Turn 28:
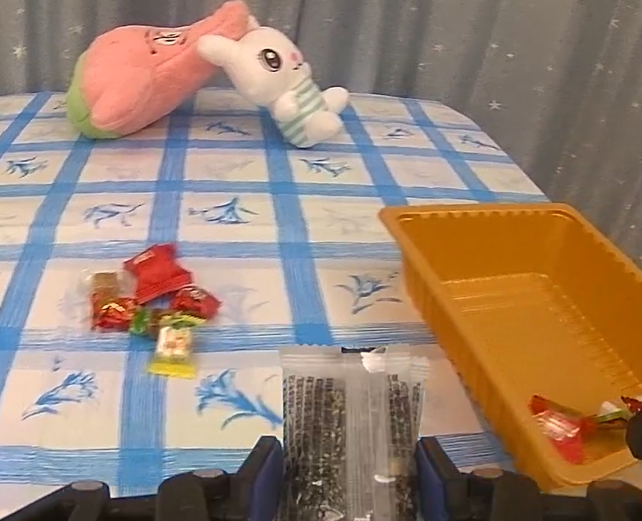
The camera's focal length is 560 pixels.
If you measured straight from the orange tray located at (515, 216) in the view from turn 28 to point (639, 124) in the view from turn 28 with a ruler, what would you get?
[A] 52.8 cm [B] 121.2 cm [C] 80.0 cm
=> [C] 80.0 cm
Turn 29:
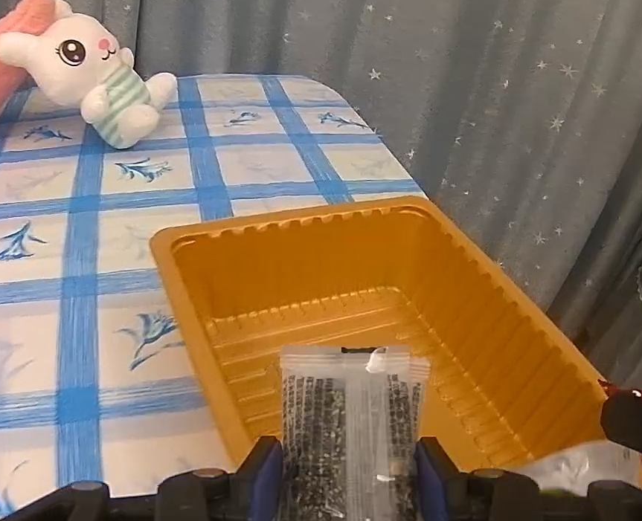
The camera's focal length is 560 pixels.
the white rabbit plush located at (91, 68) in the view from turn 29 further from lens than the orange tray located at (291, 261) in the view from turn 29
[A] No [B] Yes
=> [B] Yes
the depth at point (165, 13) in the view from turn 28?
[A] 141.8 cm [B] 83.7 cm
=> [B] 83.7 cm
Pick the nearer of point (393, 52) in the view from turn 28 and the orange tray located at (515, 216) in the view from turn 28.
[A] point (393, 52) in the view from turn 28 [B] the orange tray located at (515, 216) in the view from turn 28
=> [B] the orange tray located at (515, 216) in the view from turn 28
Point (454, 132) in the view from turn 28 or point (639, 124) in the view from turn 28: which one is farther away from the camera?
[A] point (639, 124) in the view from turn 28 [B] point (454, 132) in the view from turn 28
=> [A] point (639, 124) in the view from turn 28
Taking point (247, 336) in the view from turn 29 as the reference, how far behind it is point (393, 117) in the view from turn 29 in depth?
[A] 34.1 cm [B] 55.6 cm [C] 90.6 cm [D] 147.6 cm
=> [B] 55.6 cm
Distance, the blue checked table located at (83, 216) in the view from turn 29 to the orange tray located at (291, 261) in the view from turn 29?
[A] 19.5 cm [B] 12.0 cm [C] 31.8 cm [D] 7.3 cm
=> [A] 19.5 cm
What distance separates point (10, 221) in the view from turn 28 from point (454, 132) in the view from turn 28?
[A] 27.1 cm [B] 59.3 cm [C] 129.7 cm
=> [B] 59.3 cm
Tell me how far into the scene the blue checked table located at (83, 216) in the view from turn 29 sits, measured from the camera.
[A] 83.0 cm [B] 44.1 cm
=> [B] 44.1 cm
